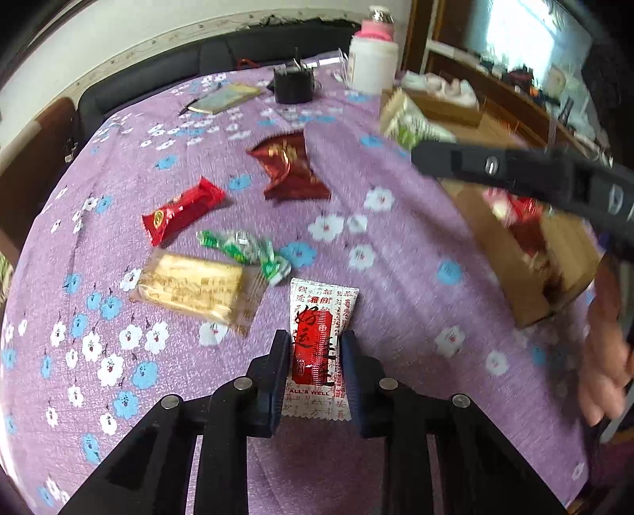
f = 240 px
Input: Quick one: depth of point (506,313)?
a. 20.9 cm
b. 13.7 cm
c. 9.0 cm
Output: b
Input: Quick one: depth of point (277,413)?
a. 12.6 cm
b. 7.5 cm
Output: b
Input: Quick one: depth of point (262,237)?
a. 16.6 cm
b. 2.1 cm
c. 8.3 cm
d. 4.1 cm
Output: a
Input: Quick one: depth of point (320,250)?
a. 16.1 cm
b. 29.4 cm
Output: a
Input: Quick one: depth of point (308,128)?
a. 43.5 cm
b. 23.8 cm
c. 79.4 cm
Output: b
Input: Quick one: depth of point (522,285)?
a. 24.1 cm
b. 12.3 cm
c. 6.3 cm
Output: b
